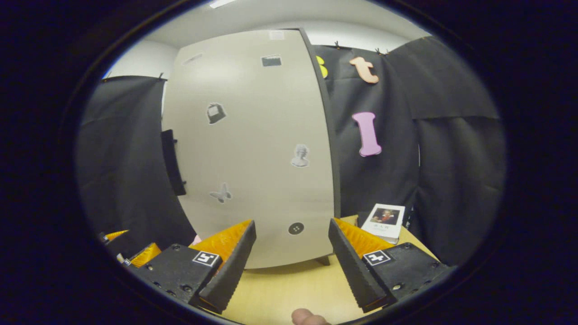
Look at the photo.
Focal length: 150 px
Depth comparison of the door at (253, 149) and the point at (370, 262): the farther is the door at (253, 149).
The distance between the lens and the books at (384, 219) is 0.496m.
The distance from the camera to the point at (389, 130) comes out to 0.721m.
A string stretched from the door at (253, 149) to the point at (348, 213) would measure 0.816m.
